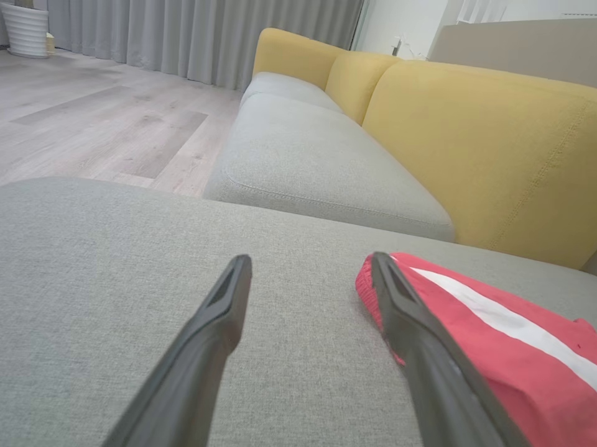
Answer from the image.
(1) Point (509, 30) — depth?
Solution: about 1.12 meters
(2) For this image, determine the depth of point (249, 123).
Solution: about 0.90 meters
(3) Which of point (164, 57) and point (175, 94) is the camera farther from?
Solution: point (164, 57)
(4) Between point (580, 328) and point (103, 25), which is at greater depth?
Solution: point (103, 25)
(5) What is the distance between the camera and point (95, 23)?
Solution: about 3.09 meters
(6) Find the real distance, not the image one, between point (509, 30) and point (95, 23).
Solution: about 3.69 meters
